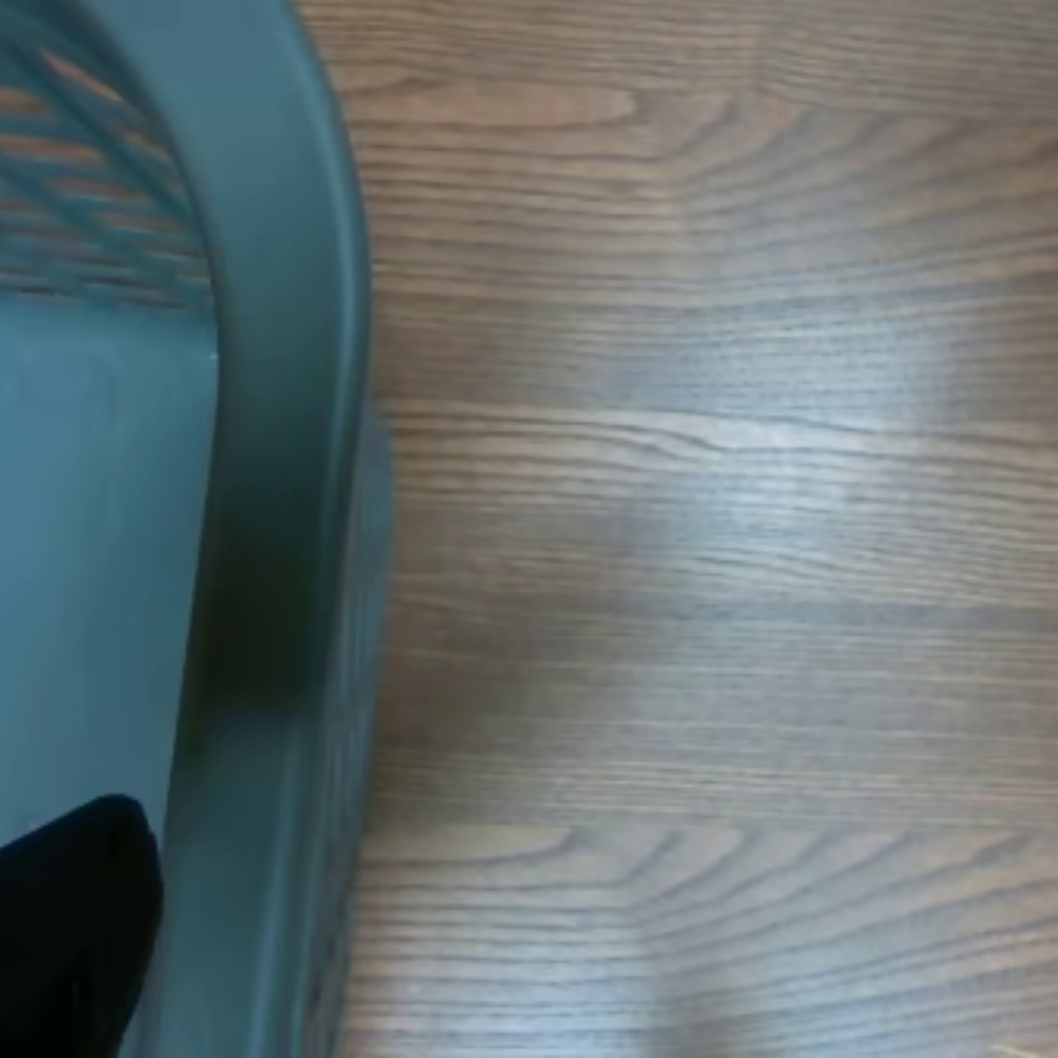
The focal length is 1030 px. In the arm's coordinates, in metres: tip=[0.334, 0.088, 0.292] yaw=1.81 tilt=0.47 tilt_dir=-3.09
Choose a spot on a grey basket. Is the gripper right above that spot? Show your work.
Grey basket: at (29, 445)
Where the gripper would land: (603, 581)
Offset right in the image ≈ -0.204 m
Offset up in the image ≈ 0.049 m
Image right, in the arm's axes = (cos(yaw), sin(yaw)) = (cos(1.81), sin(1.81)) = (-0.237, 0.972)
Image up, in the arm's axes = (-sin(yaw), cos(yaw)) = (-0.972, -0.237)
Move = offset right · image right + offset up · image up = -0.204 · (-0.237, 0.972) + 0.049 · (-0.972, -0.237) = (0.001, -0.210) m
Target = tip + move = (0.334, 0.088) + (0.001, -0.210) = (0.335, -0.122) m
Distance to move = √(0.001² + (-0.210)²) = 0.210 m
Lined up (within 0.02 m)? 0.210 ≥ 0.02, so no
